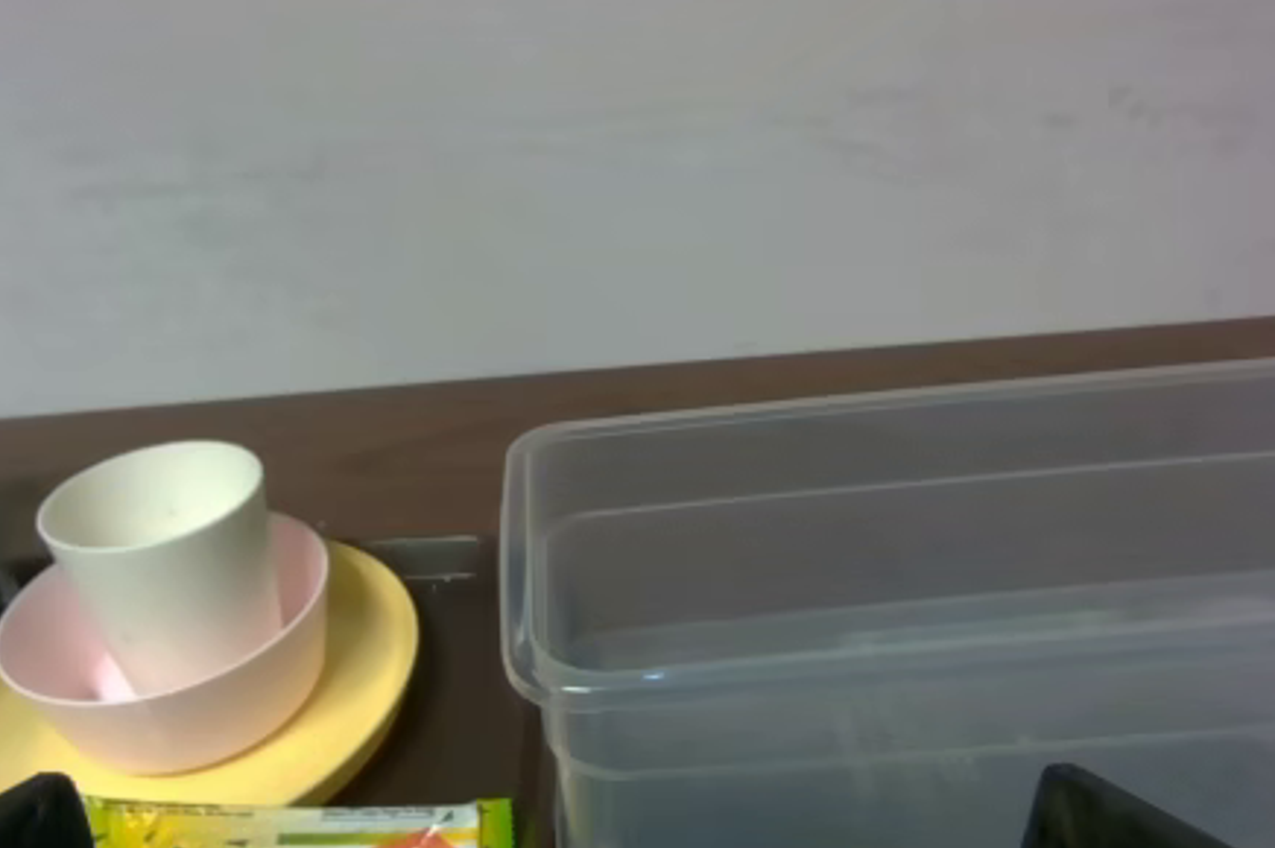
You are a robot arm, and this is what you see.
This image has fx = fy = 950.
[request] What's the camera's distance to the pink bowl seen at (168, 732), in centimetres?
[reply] 31.4 centimetres
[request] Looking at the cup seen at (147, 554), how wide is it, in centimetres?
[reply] 6.4 centimetres
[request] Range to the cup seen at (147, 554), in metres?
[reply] 0.295 metres
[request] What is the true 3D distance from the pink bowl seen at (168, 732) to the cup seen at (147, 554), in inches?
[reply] 2.5 inches
